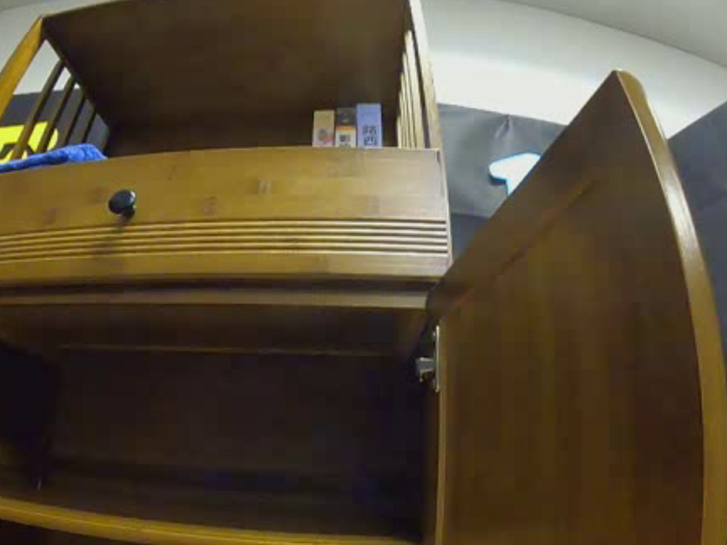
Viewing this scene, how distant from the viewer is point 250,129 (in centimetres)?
97.9

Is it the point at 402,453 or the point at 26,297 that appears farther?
the point at 402,453

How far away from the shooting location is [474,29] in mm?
1760

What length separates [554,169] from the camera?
0.228m

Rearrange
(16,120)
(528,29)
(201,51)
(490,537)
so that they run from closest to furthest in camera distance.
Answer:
1. (490,537)
2. (201,51)
3. (16,120)
4. (528,29)

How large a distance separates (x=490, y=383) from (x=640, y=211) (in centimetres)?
15.3

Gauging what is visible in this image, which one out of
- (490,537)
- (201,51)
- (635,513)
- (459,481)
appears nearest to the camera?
(635,513)

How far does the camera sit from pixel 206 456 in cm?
68.2

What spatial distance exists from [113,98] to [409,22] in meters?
0.562

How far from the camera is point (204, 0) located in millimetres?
699

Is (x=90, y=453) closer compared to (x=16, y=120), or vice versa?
(x=90, y=453)

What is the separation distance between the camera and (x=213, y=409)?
0.715 meters

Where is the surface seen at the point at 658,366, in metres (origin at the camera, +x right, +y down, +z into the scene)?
(0.090, 0.028, 0.144)

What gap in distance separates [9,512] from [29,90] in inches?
52.69

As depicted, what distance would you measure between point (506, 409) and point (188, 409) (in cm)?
57.5

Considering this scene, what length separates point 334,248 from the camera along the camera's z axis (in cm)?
44.4

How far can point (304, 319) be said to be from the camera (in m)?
0.488

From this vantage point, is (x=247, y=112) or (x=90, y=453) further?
(x=247, y=112)

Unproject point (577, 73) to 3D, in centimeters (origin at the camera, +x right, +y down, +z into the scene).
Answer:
(75.3, -82.4, 169.7)

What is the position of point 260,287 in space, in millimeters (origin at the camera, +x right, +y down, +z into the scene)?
(-84, 13, 439)

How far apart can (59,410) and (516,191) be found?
73.9 cm

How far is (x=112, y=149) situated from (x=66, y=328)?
56.2 cm

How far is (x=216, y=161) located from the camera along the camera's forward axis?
49.2 centimetres
